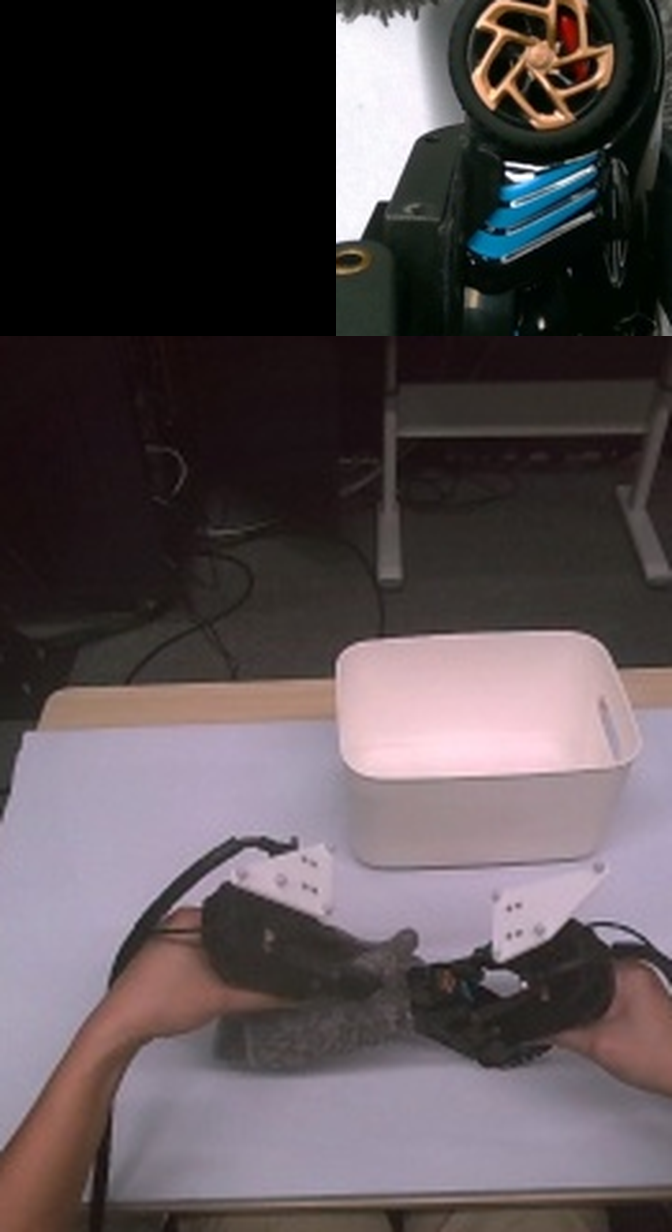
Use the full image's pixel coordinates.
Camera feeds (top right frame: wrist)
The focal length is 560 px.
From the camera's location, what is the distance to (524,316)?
0.080 meters

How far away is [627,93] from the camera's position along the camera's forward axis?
0.263 feet

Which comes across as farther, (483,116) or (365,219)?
(365,219)

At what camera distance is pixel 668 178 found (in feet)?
0.279

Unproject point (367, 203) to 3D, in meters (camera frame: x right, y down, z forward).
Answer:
(-0.045, 0.012, 0.186)

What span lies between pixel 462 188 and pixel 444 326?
0.065 feet

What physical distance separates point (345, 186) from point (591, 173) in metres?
0.127

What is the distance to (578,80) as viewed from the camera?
0.269ft

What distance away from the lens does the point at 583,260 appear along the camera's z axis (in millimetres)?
81

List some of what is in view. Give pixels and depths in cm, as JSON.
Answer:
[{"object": "black toy car", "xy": [552, 113], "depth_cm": 8.2}]

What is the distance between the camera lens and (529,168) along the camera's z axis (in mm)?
83

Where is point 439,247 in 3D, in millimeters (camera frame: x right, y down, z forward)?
(-8, 10, 72)

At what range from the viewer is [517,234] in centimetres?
8.0

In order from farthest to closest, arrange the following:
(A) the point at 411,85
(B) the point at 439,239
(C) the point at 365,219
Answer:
(A) the point at 411,85, (C) the point at 365,219, (B) the point at 439,239

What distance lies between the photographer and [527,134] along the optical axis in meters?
0.081

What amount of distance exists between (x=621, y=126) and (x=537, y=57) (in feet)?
0.052

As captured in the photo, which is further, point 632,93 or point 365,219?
point 365,219
